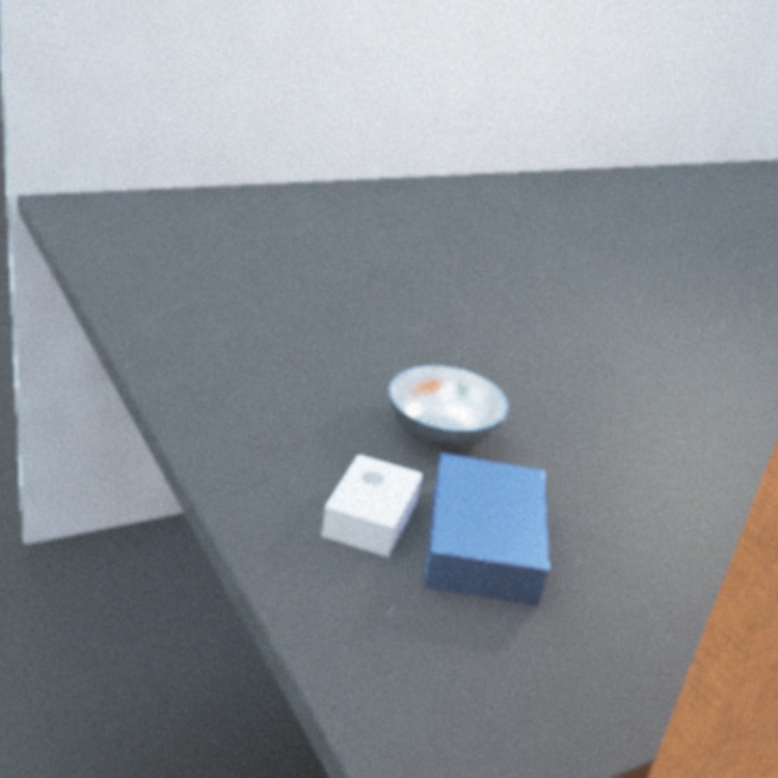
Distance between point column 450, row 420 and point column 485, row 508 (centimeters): 21.5 cm
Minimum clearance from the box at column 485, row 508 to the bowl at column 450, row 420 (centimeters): 4.1 cm
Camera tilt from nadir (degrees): 59 deg
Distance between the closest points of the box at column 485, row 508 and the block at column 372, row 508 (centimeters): 1.7 cm
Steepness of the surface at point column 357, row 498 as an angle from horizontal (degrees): 1 deg
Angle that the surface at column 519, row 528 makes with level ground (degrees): 0 deg
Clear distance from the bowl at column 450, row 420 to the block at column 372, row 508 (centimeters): 7.0 cm
